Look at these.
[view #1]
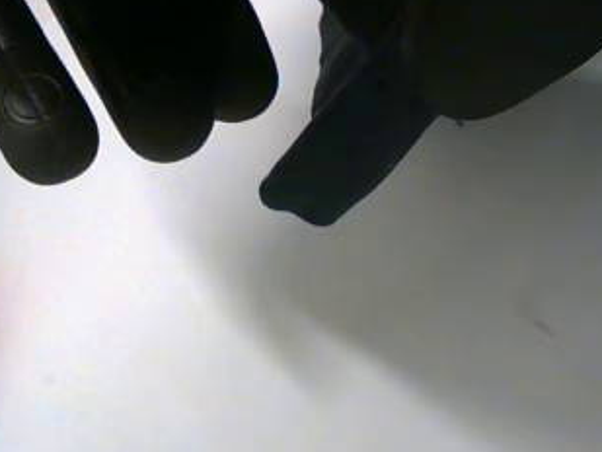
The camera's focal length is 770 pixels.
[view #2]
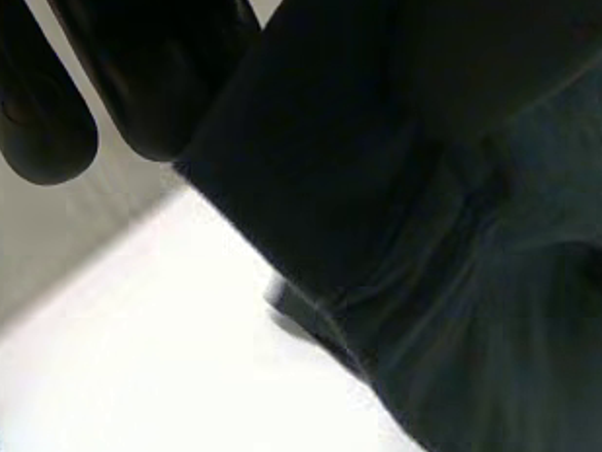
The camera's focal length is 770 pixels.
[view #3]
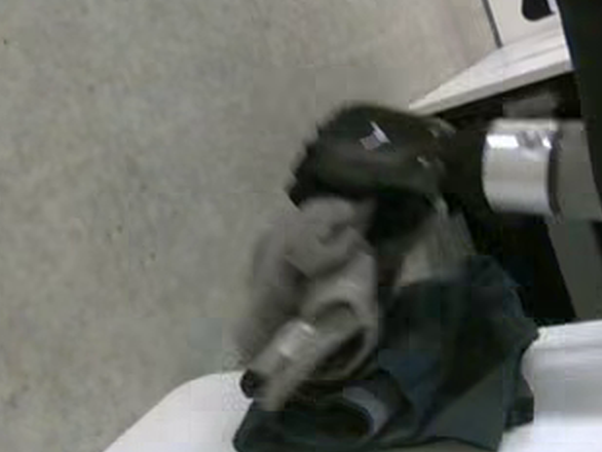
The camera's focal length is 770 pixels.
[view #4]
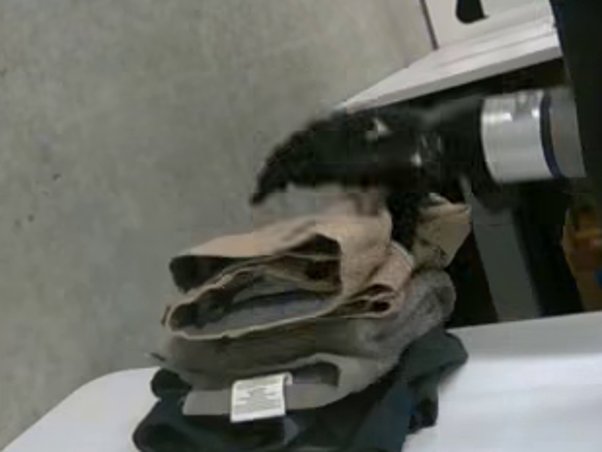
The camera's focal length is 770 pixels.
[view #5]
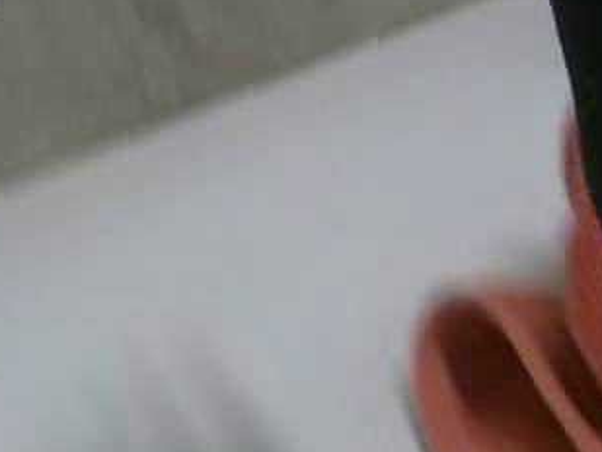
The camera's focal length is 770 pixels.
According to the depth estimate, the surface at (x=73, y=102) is 71.5cm from the camera.
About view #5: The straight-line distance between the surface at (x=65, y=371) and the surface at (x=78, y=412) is 3.9cm.
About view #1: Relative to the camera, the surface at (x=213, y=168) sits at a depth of 23.3cm.
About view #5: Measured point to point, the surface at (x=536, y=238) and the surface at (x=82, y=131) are 48.4cm apart.
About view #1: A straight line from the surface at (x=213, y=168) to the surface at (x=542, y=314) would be 11.7cm long.
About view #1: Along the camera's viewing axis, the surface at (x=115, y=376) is 21.8cm out.
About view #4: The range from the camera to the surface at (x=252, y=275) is 59.4cm.
